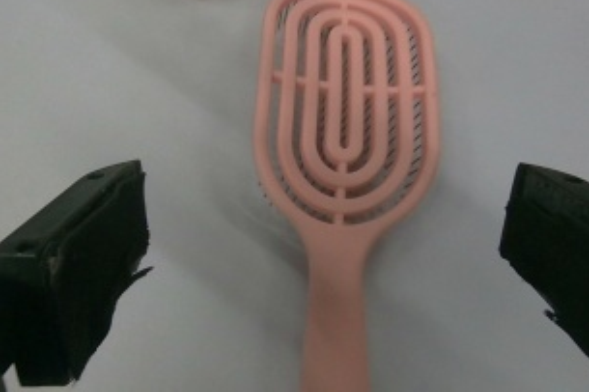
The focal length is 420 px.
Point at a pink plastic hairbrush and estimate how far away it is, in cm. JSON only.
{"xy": [346, 126], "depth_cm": 16.8}
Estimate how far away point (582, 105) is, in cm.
21.4
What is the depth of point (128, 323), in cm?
16.6
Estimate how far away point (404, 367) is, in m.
0.17
